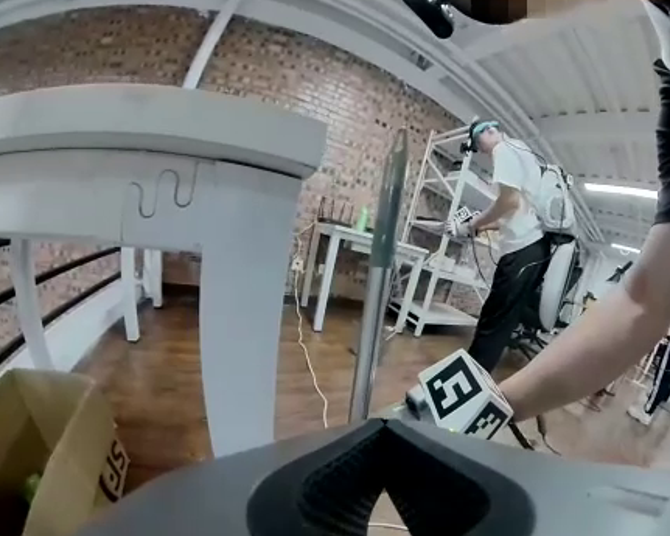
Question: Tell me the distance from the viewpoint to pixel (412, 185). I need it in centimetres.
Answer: 217.5

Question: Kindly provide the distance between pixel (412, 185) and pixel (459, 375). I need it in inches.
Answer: 89.2

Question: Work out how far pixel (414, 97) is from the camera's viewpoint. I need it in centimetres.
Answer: 198.8

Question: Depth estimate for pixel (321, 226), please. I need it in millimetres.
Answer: 1826

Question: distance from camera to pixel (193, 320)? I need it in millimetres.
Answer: 1386

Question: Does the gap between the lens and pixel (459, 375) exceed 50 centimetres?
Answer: No.

